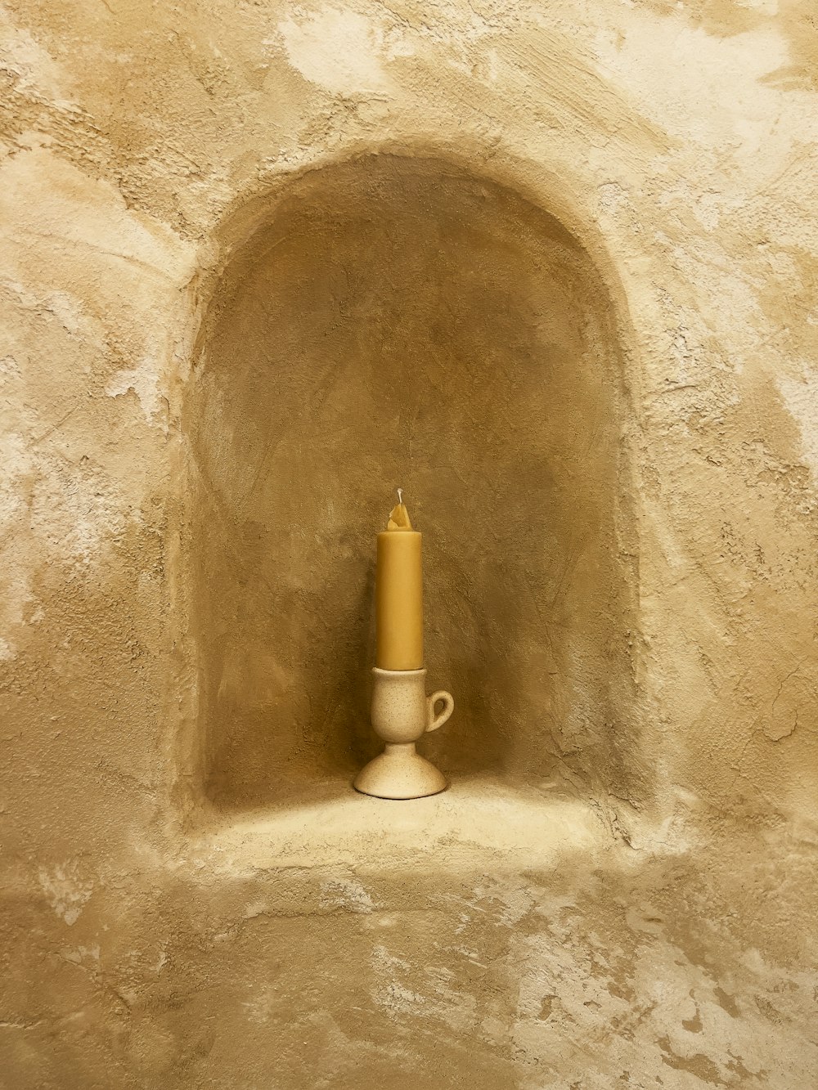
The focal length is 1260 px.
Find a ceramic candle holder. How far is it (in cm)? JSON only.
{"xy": [402, 735], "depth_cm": 75.7}
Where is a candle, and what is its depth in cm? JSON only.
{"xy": [399, 593], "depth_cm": 75.4}
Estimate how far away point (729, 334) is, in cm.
70.8
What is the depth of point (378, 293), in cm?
79.6
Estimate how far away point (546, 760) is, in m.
0.770
